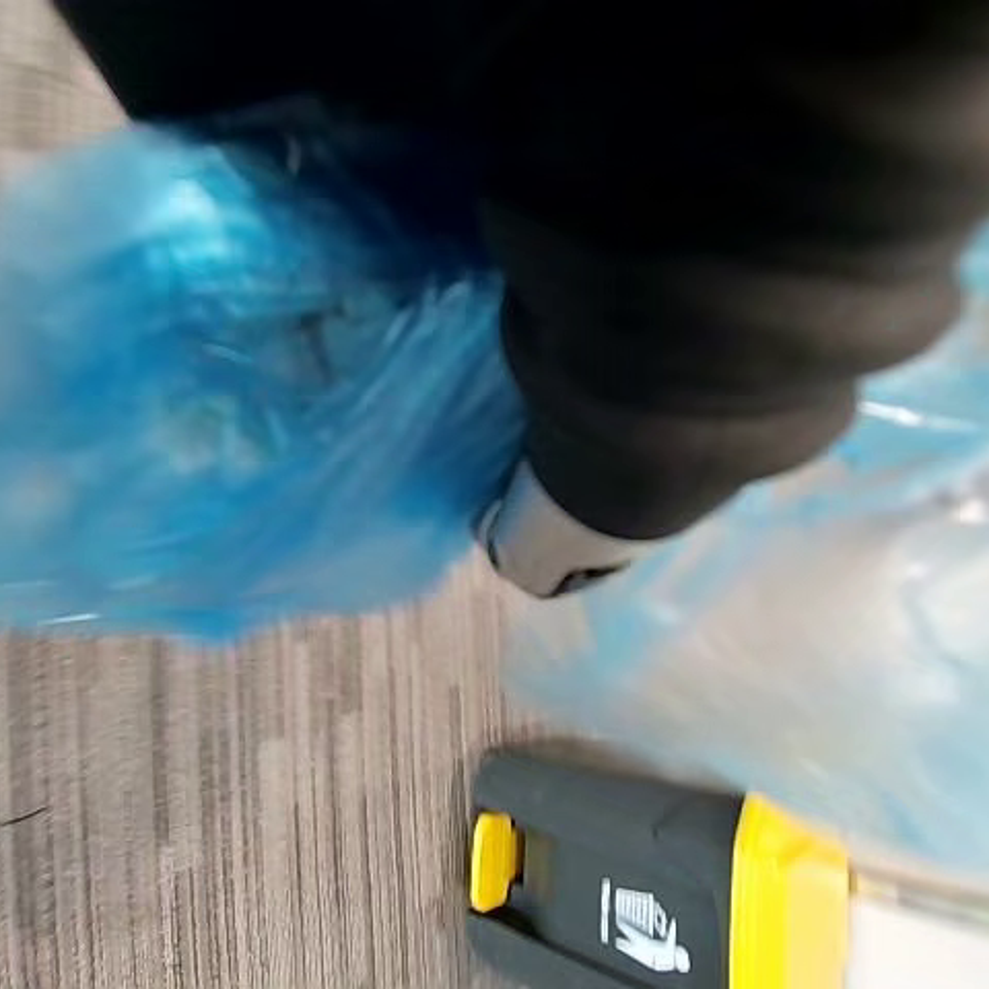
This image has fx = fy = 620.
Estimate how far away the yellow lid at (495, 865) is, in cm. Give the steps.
Physical size ≈ 12.7 cm
Opposite edges: (495, 812), (495, 907)
Apparent size = 907 - 812 = 95 px
Depth = focal length · physical size / apparent size = 620 · 12.7 / 95 = 82.9 cm
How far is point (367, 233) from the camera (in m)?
0.077
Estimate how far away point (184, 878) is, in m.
0.604
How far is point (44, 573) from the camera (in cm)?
10.7
